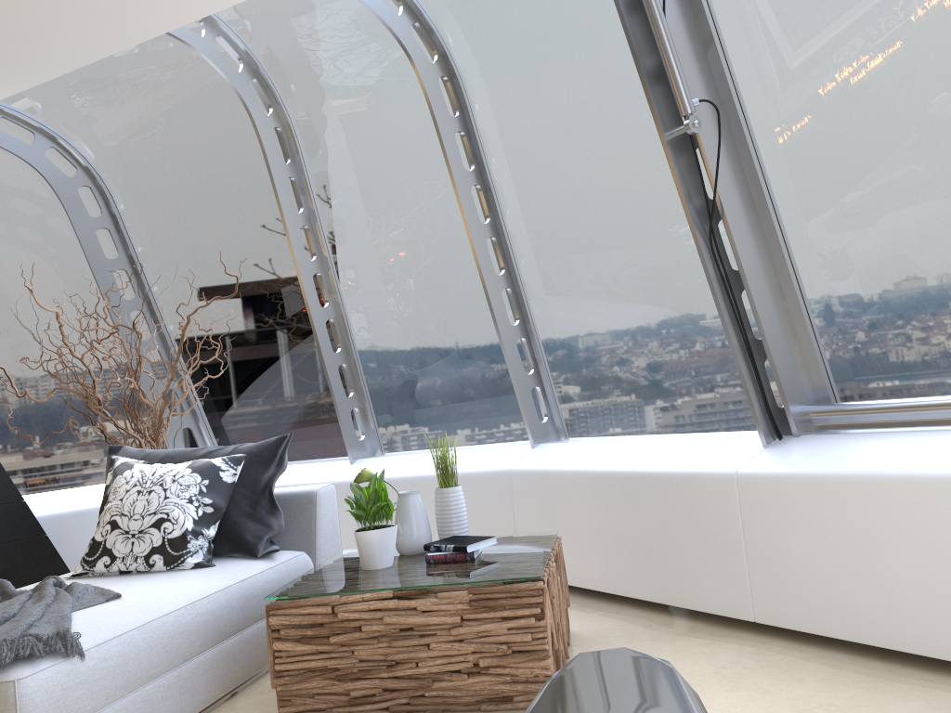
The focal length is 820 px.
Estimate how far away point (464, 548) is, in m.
3.13
